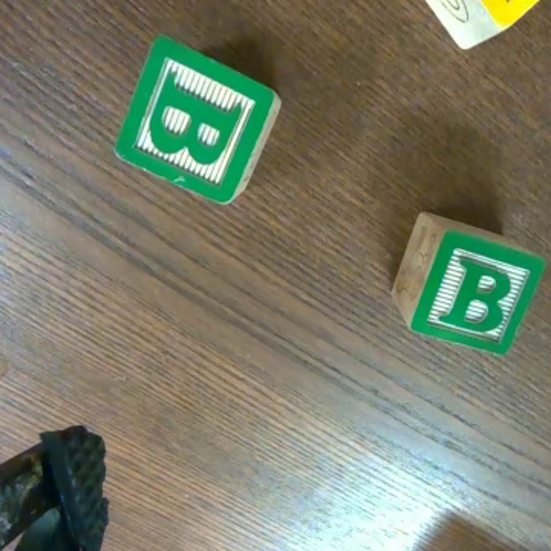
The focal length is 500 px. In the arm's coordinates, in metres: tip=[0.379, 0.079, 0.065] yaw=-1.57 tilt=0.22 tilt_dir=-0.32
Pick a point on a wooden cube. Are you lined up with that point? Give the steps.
Wooden cube: at (481, 25)
Where the gripper would land: (330, 323)
Offset right in the image ≈ 0.037 m
Offset up in the image ≈ 0.087 m
Image right, in the arm's axes = (cos(yaw), sin(yaw)) = (cos(-1.57), sin(-1.57)) = (0.001, -1.000)
Image up, in the arm's axes = (-sin(yaw), cos(yaw)) = (1.000, 0.001)
Move = offset right × image right + offset up × image up = 0.037 × (0.001, -1.000) + 0.087 × (1.000, 0.001) = (0.087, -0.037) m
Target = tip + move = (0.379, 0.079) + (0.087, -0.037) = (0.466, 0.042) m
Length of the move = √(0.087² + (-0.037)²) = 0.095 m
Lined up (within 0.02 m)? 0.095 ≥ 0.02, so no
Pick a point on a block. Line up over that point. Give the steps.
Block: at (202, 109)
Where the gripper would land: (330, 323)
Offset right in the image ≈ -0.031 m
Offset up in the image ≈ 0.065 m
Image right, in the arm's axes = (cos(yaw), sin(yaw)) = (cos(-1.57), sin(-1.57)) = (0.001, -1.000)
Image up, in the arm's axes = (-sin(yaw), cos(yaw)) = (1.000, 0.001)
Move = offset right × image right + offset up × image up = -0.031 × (0.001, -1.000) + 0.065 × (1.000, 0.001) = (0.065, 0.031) m
Target = tip + move = (0.379, 0.079) + (0.065, 0.031) = (0.444, 0.110) m
Length of the move = √(0.065² + 0.031²) = 0.072 m
Lined up already (within 0.02 m)? 0.072 ≥ 0.02, so no
